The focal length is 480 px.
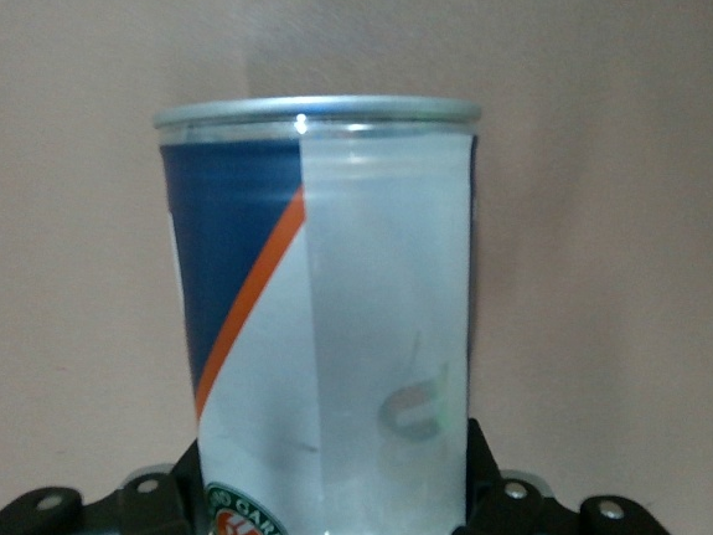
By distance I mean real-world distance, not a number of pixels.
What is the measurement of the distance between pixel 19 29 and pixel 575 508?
272 millimetres

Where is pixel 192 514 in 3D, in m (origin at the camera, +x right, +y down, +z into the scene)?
(-0.042, 0.064, 0.124)

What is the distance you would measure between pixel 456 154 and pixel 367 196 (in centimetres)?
3.1

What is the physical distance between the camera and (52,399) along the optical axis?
0.193m

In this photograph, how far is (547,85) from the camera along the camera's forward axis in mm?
160

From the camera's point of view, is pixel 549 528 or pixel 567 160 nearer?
pixel 549 528

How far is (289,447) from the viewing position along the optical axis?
0.367 feet

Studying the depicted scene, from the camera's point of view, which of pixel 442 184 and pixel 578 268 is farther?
pixel 578 268

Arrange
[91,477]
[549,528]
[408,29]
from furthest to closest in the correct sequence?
[91,477]
[408,29]
[549,528]

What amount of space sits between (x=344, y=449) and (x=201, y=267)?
0.177ft

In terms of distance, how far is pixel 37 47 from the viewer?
164 millimetres

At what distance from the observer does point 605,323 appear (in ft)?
0.580

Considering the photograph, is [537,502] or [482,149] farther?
[482,149]

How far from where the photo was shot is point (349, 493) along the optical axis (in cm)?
11.5

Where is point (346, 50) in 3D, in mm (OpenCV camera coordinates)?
(-3, -72, 160)

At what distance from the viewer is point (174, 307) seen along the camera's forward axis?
0.598 feet

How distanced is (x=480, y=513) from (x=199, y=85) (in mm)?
153

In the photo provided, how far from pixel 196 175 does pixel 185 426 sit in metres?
0.125

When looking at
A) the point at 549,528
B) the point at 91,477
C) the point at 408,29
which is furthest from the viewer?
the point at 91,477

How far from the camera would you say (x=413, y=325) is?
0.374 feet

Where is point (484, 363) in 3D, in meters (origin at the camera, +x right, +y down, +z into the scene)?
(0.049, 0.037, 0.182)

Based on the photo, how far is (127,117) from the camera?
168mm

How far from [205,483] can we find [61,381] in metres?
0.100
